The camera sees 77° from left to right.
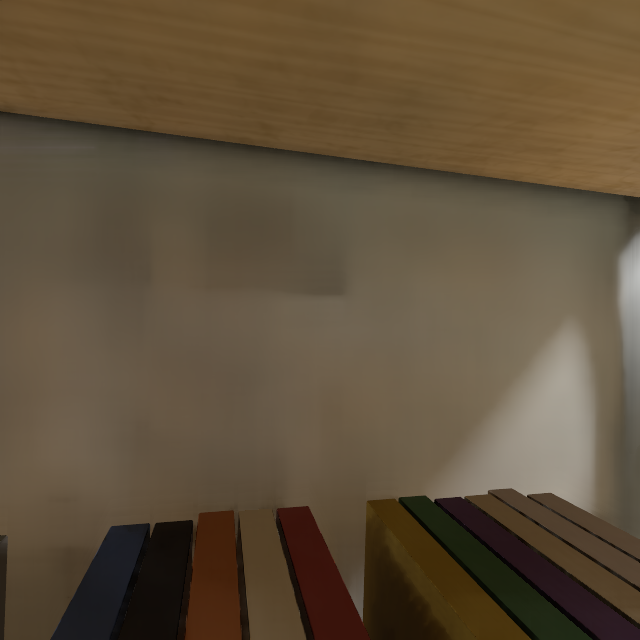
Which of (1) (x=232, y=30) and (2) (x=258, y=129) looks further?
(2) (x=258, y=129)

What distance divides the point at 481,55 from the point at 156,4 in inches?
8.94

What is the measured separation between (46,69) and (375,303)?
1.294 ft

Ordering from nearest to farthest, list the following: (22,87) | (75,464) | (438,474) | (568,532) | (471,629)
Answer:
(471,629) → (568,532) → (22,87) → (75,464) → (438,474)

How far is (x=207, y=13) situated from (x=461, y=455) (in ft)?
1.788

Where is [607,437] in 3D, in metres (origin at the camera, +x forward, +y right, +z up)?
(0.604, 0.430, -0.176)

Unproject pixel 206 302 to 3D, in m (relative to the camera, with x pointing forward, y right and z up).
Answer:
(0.467, -0.131, 0.020)

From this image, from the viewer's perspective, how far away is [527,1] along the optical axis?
0.810 ft

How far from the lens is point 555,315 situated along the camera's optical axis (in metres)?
0.581

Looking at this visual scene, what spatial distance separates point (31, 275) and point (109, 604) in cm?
37.6

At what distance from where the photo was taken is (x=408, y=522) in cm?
24.1

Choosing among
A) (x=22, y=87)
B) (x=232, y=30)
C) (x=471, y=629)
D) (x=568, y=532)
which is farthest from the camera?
(x=22, y=87)

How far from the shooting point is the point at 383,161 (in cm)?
49.6

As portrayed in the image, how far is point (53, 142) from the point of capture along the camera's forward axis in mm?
429

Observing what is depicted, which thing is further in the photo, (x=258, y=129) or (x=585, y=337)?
(x=585, y=337)

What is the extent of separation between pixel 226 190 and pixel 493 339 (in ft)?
1.315

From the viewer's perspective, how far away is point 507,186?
1.844 feet

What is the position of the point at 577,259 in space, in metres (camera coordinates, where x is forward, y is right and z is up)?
(0.590, 0.377, 0.089)

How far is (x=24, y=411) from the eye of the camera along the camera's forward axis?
0.423 meters

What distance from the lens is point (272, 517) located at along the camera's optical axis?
0.241m

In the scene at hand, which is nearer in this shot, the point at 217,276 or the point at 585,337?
the point at 217,276

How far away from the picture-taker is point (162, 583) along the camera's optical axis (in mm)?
178

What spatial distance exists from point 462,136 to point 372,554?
39.8cm
